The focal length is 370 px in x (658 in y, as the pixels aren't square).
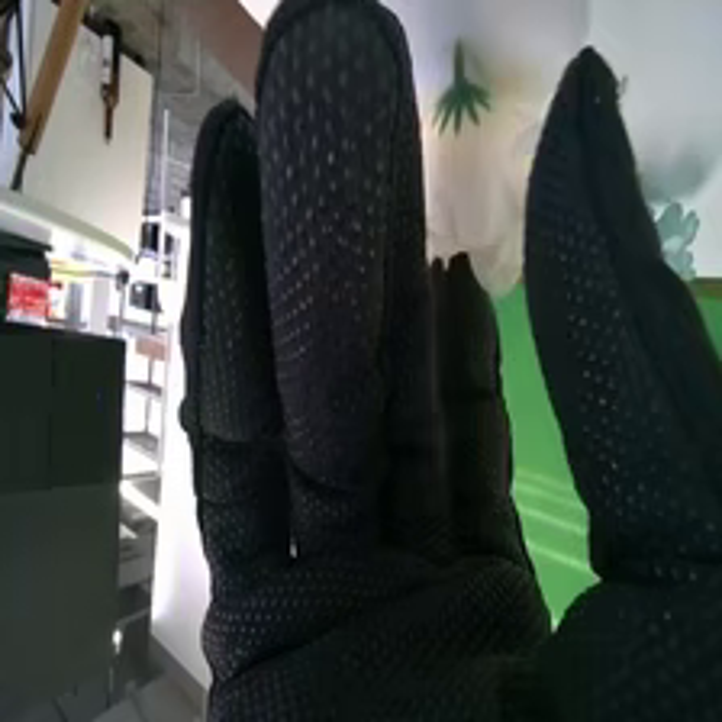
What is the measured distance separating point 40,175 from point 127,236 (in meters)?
0.371

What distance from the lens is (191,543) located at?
300.2cm

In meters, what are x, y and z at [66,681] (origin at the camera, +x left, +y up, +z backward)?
(0.528, -0.321, -0.639)

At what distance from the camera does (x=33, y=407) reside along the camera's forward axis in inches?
23.06

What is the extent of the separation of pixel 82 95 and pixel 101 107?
78mm

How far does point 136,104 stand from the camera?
182.7cm

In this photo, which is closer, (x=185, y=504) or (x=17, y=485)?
(x=17, y=485)

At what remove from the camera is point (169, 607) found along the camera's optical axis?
3.106 meters

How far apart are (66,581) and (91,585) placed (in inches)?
1.57

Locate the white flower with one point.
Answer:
[478, 191]

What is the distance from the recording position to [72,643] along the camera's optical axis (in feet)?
2.108

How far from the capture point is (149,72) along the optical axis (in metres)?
1.871

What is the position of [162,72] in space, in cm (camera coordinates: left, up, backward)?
(104.4, 83.2, -186.7)

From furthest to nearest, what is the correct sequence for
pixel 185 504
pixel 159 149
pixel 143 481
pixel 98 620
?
pixel 143 481
pixel 185 504
pixel 159 149
pixel 98 620

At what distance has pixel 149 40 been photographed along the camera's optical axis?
5.690 feet

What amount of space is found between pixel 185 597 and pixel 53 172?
2149mm

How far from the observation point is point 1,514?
22.14 inches

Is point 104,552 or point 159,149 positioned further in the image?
point 159,149
